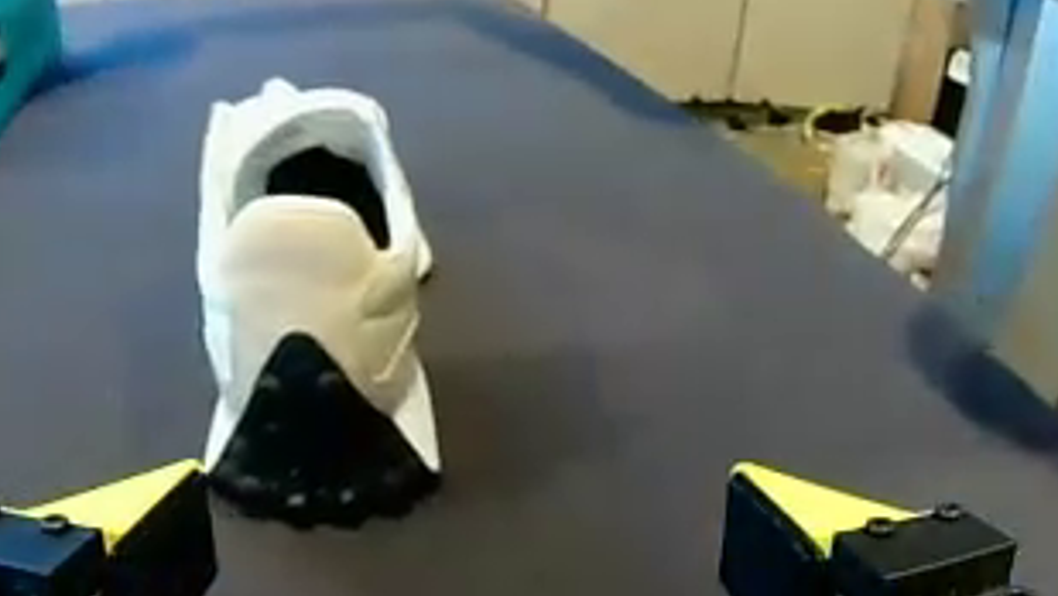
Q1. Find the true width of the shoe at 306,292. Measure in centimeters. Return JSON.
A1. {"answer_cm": 8}

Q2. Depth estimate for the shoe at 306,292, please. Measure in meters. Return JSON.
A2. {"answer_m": 0.22}

